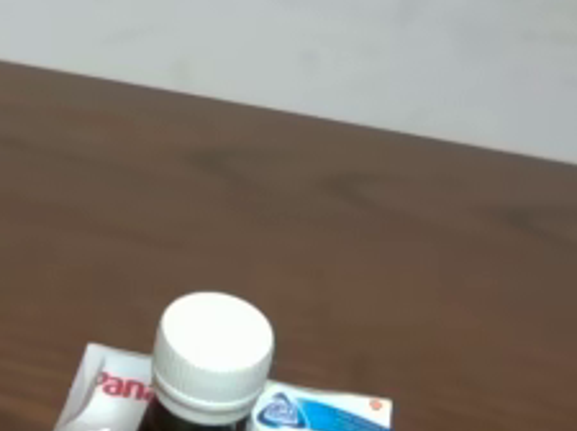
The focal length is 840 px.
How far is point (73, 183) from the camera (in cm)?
48.8
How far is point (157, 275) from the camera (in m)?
0.42
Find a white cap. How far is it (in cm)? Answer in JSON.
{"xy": [211, 357], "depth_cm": 20.4}
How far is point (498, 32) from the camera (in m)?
0.57
